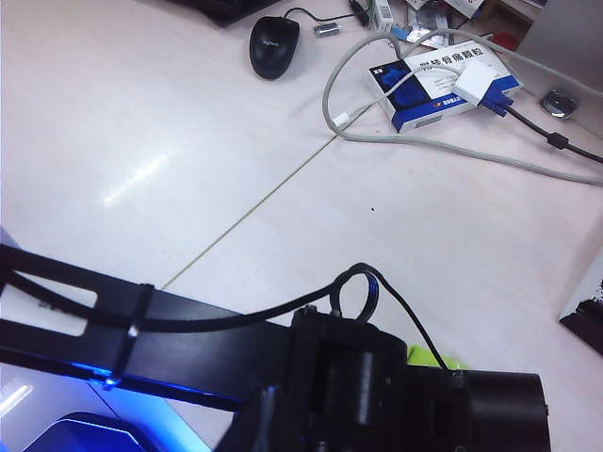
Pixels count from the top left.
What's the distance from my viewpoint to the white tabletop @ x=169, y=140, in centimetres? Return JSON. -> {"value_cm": 51.4}
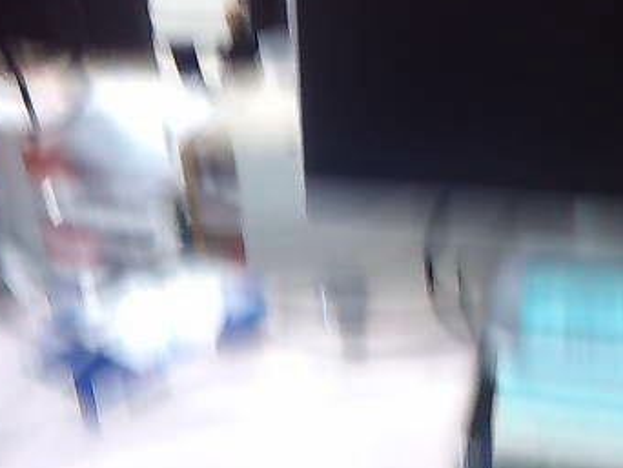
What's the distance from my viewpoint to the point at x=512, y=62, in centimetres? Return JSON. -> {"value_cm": 44.7}
